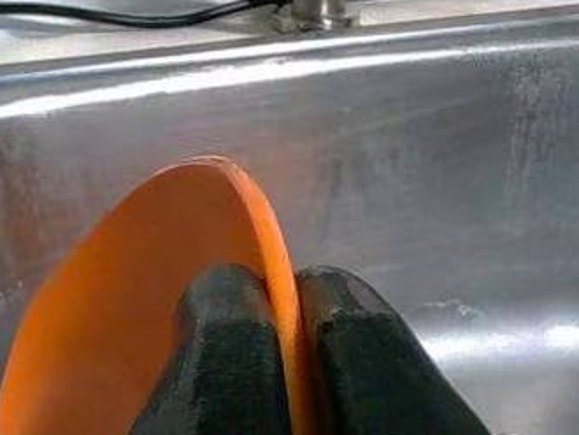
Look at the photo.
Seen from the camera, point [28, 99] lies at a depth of 30.1cm.
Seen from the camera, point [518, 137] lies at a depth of 38.5cm.
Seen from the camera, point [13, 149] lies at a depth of 30.1cm.
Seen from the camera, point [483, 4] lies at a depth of 42.1cm.
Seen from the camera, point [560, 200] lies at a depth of 40.6cm.
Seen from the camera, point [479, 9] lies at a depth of 41.3cm.
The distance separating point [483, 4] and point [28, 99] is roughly 26.6cm.
